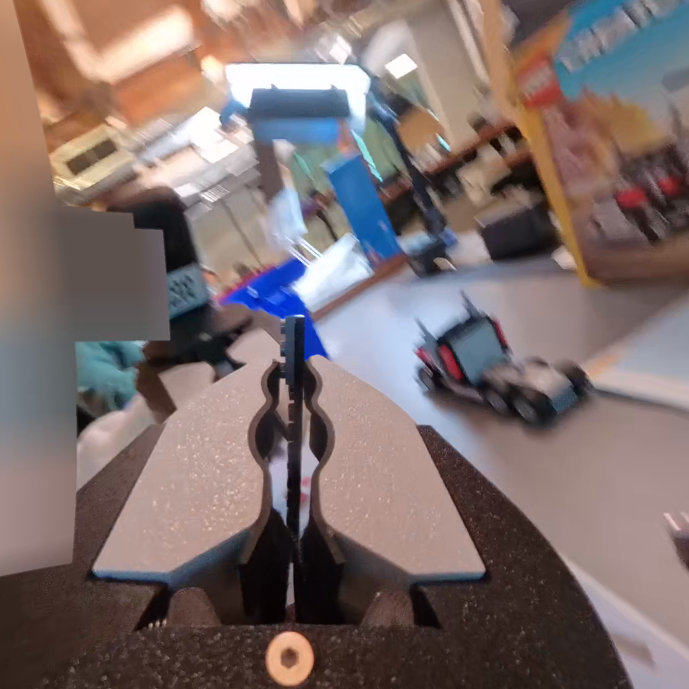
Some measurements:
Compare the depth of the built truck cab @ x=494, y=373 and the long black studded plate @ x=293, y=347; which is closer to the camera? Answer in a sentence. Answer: For the built truck cab @ x=494, y=373 versus the long black studded plate @ x=293, y=347, closer to the camera is the long black studded plate.
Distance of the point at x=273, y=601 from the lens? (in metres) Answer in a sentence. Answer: The range from the camera to the point at x=273, y=601 is 0.111 metres.
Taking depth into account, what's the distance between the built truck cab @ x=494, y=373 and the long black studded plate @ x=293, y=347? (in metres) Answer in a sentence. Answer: The real-world distance between the built truck cab @ x=494, y=373 and the long black studded plate @ x=293, y=347 is approximately 0.188 metres.
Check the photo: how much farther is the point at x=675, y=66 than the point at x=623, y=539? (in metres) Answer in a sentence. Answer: The point at x=675, y=66 is more remote from the camera than the point at x=623, y=539 by 0.094 metres.
